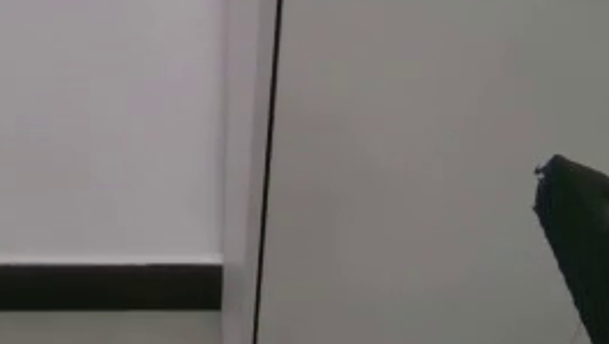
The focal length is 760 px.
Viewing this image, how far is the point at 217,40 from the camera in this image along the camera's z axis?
1.850ft

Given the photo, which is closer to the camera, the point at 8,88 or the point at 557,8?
the point at 557,8

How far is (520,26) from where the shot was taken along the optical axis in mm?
350

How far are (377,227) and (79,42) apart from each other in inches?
10.99

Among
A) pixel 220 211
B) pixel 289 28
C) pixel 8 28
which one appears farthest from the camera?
pixel 220 211

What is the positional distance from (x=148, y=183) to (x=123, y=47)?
0.126m

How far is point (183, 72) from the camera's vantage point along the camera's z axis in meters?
0.574

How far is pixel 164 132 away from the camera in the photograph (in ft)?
1.977

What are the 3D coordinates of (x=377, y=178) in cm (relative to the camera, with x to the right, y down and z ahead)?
(3.5, 0.4, 38.7)

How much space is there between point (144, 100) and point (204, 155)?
0.231 ft

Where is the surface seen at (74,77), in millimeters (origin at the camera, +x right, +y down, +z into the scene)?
(-177, -73, 563)

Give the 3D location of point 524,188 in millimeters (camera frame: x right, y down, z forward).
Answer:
(111, 9, 407)

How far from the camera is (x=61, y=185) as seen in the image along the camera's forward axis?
617 mm

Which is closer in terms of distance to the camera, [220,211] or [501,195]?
[501,195]

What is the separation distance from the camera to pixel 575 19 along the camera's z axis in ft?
1.157

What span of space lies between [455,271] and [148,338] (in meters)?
0.341

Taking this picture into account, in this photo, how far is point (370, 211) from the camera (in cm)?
39.9

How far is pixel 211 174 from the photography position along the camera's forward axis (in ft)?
2.074

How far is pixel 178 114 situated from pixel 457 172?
272mm

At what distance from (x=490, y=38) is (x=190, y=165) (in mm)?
330

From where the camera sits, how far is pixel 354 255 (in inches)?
16.44

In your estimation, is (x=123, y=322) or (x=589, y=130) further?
(x=123, y=322)

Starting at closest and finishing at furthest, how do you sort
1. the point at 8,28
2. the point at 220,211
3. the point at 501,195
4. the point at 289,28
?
the point at 289,28 → the point at 501,195 → the point at 8,28 → the point at 220,211
